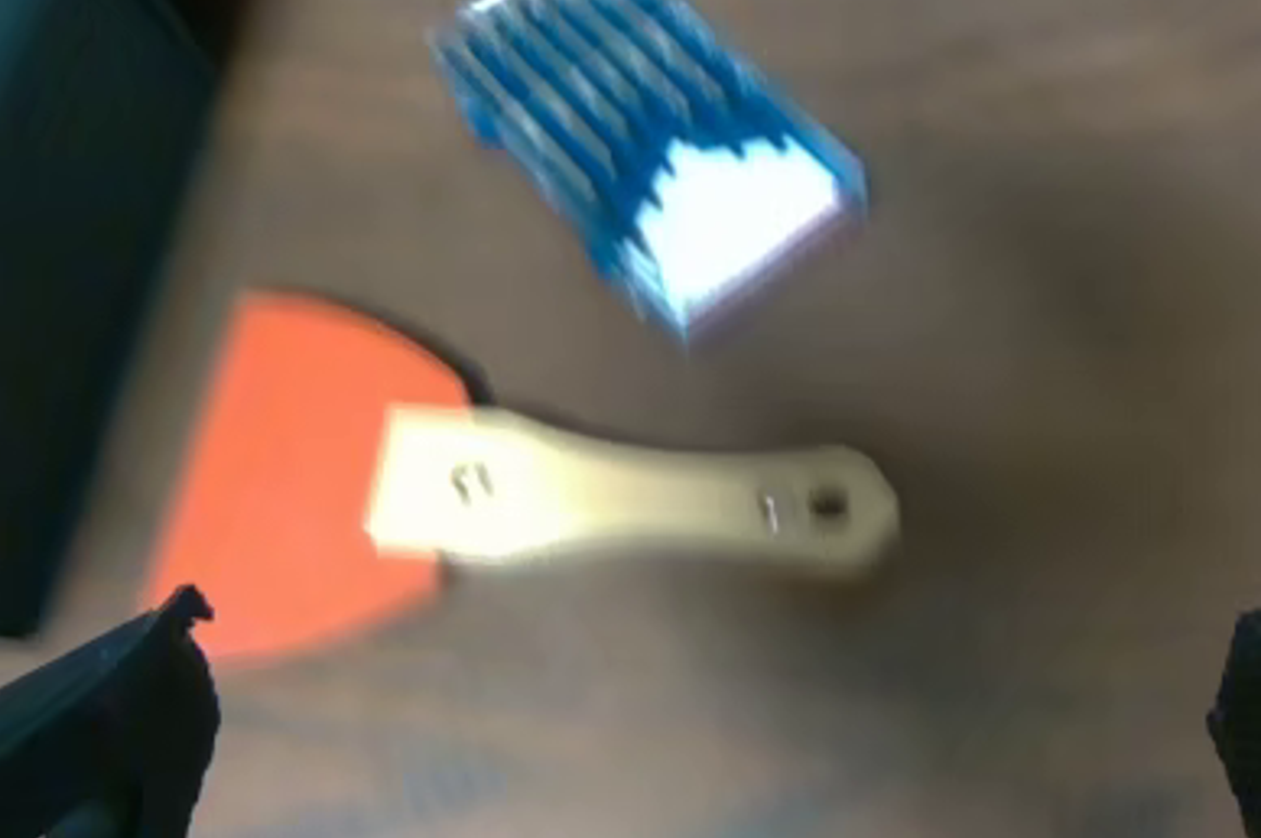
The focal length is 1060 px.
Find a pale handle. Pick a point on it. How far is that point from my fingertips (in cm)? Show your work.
Where the fingertips would meet: at (702, 700), depth ≈ 9.5 cm
Pale handle: at (502, 492), depth ≈ 26.2 cm
Forward = object depth - fingertip depth = 26.2 - 9.5 = 16.7 cm
Right of the fingertips ≈ -5.0 cm
Down from the fingertips ≈ 1.0 cm
Distance = √(forward² + right² + down²) = √(16.7² + (-5.0)² + 1.0²) = 17.5 cm
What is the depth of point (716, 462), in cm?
27.8
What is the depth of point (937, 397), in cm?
28.2
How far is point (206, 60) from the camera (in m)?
0.339
